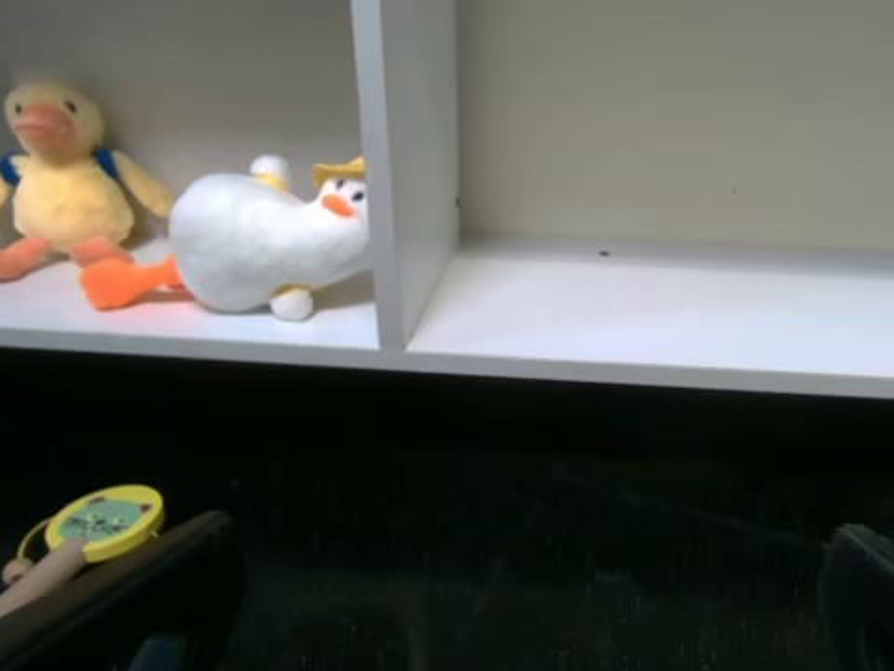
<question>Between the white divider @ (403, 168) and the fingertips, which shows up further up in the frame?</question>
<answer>In the frame, the white divider @ (403, 168) appears further up.</answer>
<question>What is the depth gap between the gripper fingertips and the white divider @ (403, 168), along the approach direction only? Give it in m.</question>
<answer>0.22 meters or so.</answer>
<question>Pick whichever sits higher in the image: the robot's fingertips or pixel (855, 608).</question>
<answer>In the image, the robot's fingertips appear higher than pixel (855, 608).</answer>
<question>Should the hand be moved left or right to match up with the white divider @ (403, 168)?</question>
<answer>Hmm, left.</answer>
